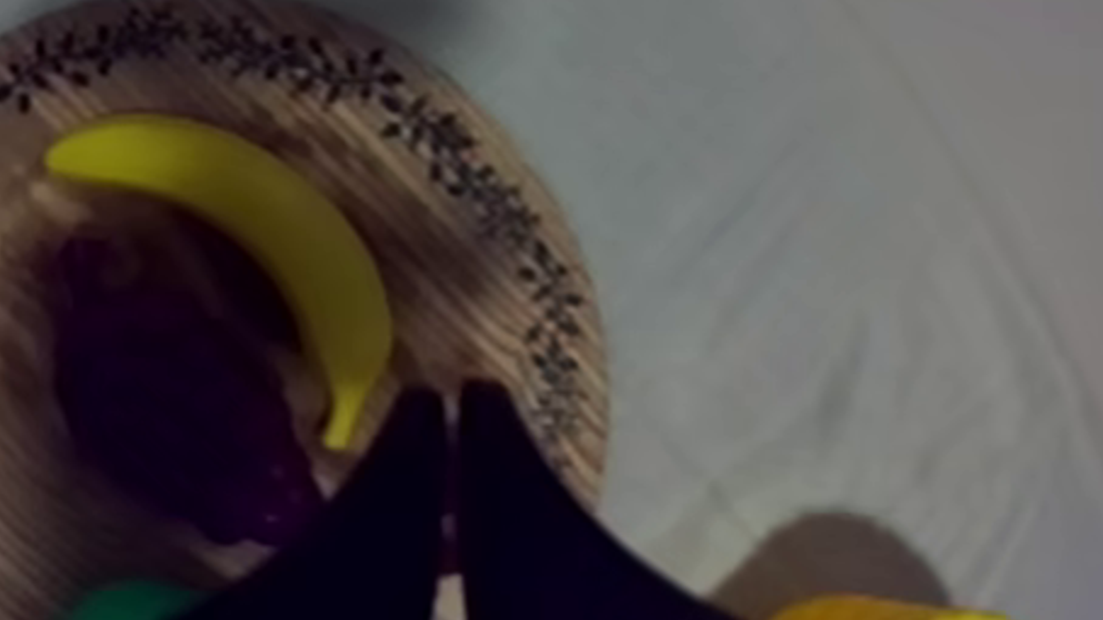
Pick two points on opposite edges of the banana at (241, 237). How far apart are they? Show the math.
Actual size ≈ 12.9 cm
Opposite edges: (119, 116), (380, 375)
Size in pixels = √((380 - 119)² + (375 - 116)²) = 368 px
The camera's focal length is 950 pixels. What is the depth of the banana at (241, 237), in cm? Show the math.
Distance = focal length · actual size / size in pixels = 950 · 12.9 / 368 = 33.3 cm
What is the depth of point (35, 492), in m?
0.298
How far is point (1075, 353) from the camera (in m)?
0.433
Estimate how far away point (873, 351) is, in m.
0.396
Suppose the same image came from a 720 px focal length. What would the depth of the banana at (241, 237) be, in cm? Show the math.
Distance = focal length · actual size / size in pixels = 720 · 12.9 / 368 = 25.2 cm
